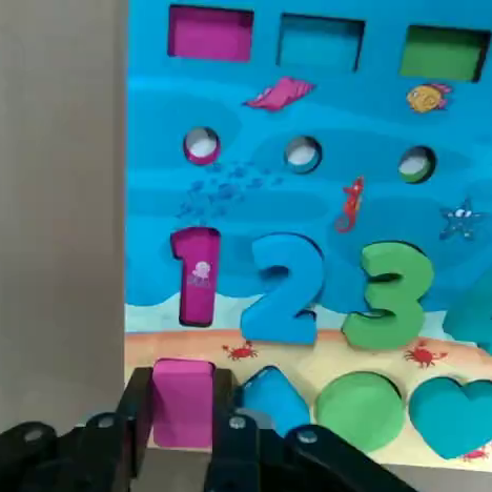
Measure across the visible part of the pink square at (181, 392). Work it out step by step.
Physical size: about 3.2 cm
Edge pixels: (180, 448), (183, 359)
Size in the image = sqrt((183 - 180)^2 + (448 - 359)^2) = 89 px
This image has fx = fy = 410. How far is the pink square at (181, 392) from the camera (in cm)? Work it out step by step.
Depth = focal length * physical size / size in the image = 410 * 3.2 / 89 = 14.7 cm
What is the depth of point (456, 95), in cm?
11.4
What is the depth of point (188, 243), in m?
0.134
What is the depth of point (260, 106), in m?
0.117
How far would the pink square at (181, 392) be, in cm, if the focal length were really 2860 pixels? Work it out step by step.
Depth = focal length * physical size / size in the image = 2860 * 3.2 / 89 = 102.8 cm
